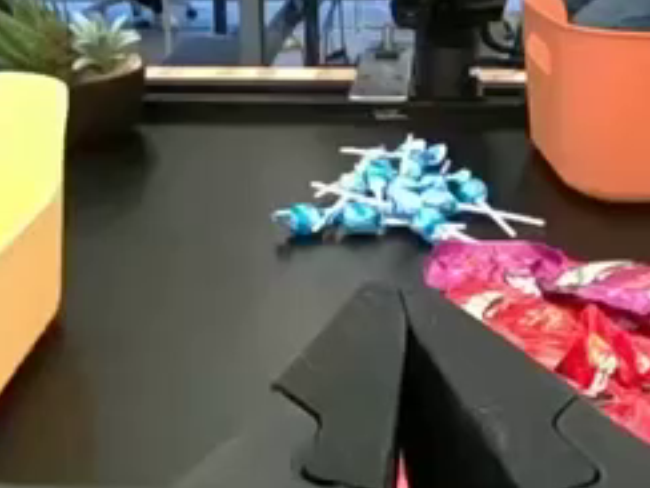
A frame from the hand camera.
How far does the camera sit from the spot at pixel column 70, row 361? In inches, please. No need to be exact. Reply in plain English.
The depth is 14 inches.

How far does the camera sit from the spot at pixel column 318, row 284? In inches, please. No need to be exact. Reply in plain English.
The depth is 16 inches.

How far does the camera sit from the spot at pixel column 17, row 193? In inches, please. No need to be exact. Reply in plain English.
The depth is 17 inches.

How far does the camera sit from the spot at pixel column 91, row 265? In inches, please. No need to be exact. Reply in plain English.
The depth is 17 inches.

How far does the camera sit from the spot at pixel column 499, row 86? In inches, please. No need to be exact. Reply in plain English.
The depth is 25 inches.

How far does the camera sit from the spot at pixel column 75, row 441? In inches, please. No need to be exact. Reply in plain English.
The depth is 13 inches.

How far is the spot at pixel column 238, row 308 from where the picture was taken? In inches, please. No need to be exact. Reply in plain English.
16 inches from the camera.

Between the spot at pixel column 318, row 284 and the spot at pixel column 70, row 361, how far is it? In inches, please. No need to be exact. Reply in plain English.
Estimated: 5 inches.

